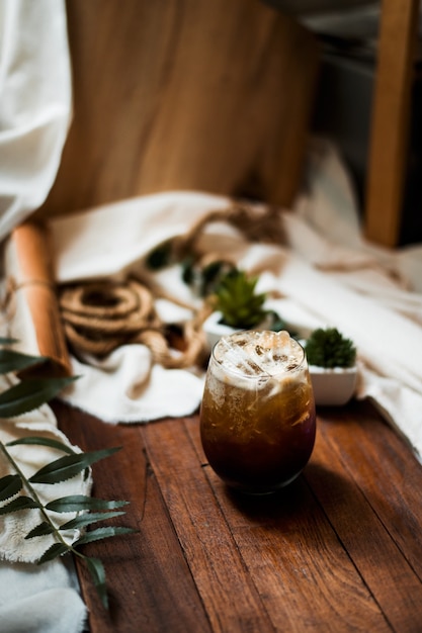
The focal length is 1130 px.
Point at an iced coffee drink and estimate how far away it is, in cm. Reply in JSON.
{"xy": [257, 411], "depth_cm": 83.8}
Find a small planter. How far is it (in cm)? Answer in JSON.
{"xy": [333, 384], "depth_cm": 97.9}
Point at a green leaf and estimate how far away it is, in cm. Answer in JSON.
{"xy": [69, 466], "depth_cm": 86.5}
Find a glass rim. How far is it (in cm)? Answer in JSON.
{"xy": [265, 373], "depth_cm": 84.2}
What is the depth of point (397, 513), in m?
0.89
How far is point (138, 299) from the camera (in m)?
1.12
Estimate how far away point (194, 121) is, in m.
1.26
